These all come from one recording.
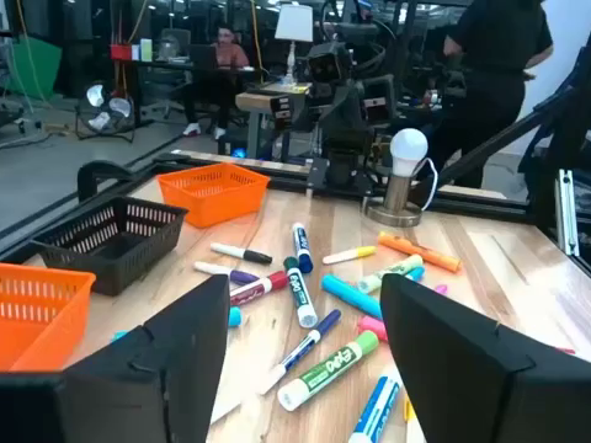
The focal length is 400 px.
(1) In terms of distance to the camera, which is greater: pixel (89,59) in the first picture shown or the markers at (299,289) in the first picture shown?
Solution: pixel (89,59) in the first picture shown
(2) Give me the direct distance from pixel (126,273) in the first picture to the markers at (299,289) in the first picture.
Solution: 0.2 metres
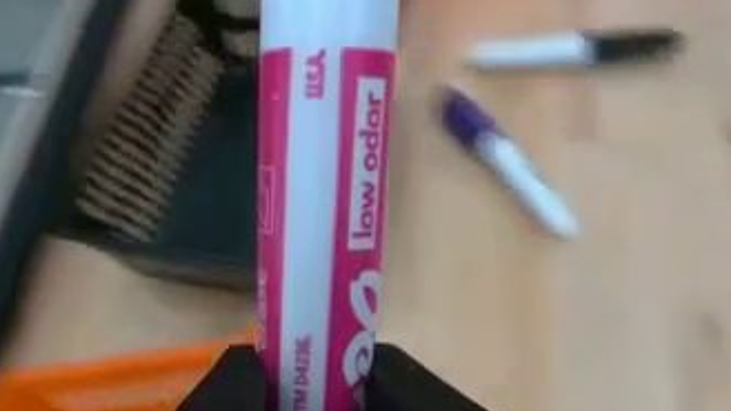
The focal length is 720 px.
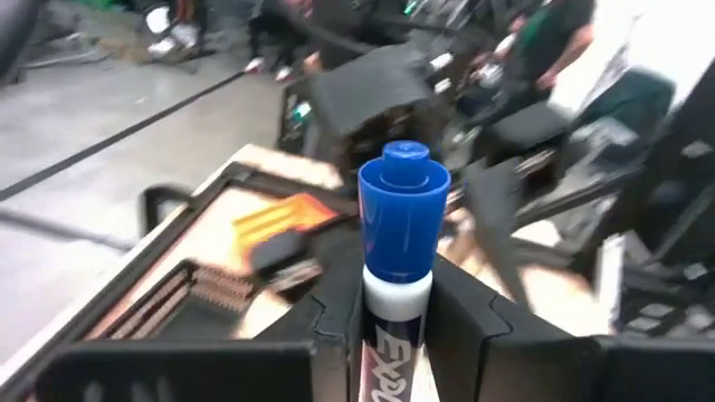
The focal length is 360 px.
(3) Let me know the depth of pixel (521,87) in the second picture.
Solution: 0.4 metres
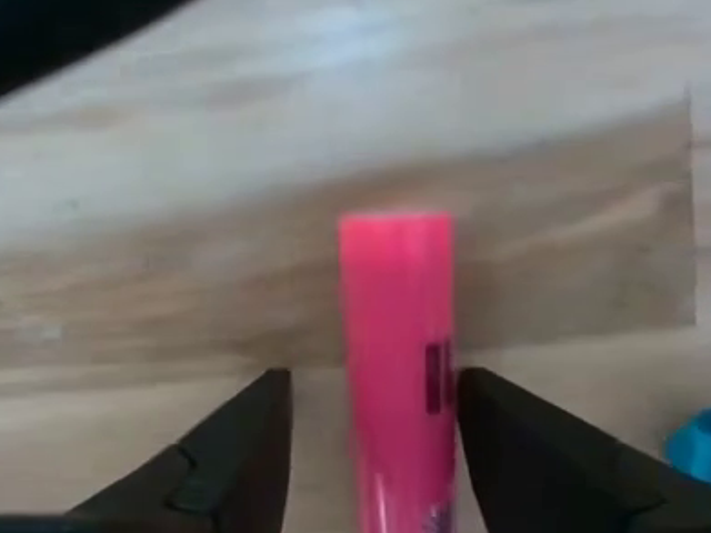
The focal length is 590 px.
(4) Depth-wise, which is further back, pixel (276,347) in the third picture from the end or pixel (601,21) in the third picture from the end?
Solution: pixel (601,21) in the third picture from the end
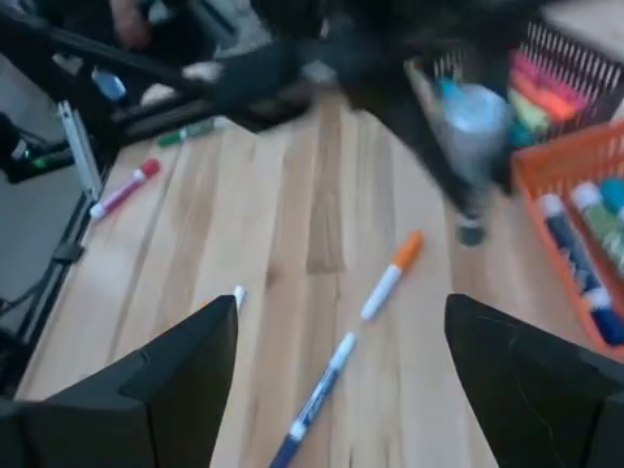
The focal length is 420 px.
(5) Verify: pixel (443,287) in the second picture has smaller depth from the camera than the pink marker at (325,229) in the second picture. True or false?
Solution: false
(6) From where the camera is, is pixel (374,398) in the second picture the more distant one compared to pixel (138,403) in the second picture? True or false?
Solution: false
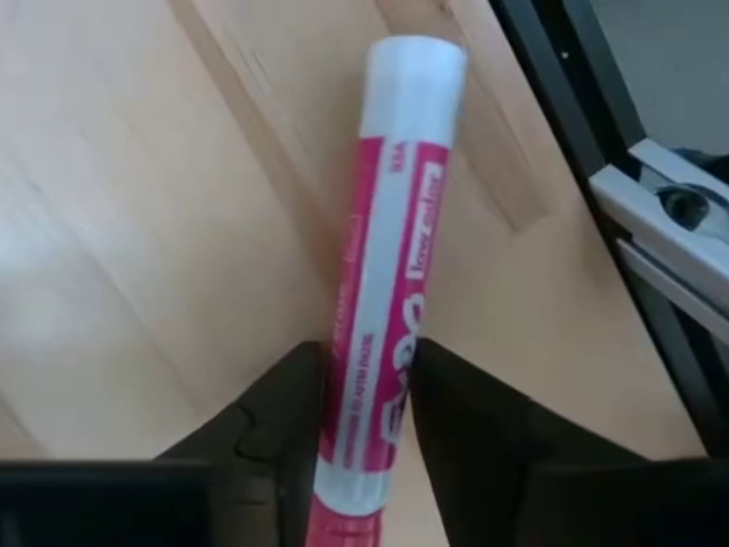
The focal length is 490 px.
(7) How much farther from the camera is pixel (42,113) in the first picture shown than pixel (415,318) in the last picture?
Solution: 4.3 metres
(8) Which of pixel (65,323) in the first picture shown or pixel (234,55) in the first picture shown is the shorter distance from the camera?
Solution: pixel (65,323) in the first picture shown
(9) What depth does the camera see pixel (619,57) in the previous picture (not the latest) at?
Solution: 0.3 metres
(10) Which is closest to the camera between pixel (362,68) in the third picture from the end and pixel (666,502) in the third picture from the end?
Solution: pixel (666,502) in the third picture from the end
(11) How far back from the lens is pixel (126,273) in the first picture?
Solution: 0.4 metres
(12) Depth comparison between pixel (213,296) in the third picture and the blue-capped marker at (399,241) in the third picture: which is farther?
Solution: pixel (213,296) in the third picture
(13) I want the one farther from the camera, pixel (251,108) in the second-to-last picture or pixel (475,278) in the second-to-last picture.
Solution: pixel (475,278) in the second-to-last picture
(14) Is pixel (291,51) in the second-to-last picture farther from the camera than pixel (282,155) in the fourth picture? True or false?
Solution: true
